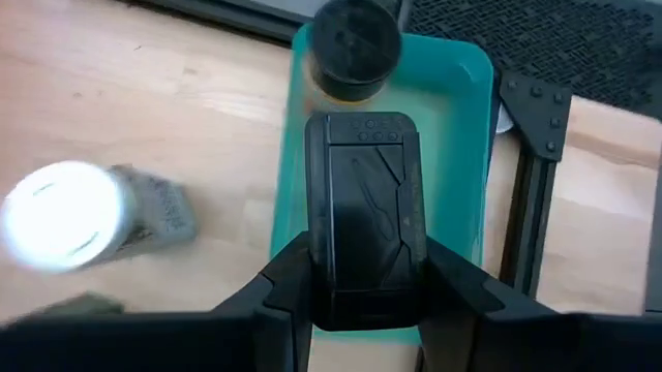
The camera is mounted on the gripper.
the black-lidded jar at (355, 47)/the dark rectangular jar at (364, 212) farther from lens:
The black-lidded jar.
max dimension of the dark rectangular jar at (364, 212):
5.6 centimetres.
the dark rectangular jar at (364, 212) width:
3.0 centimetres.
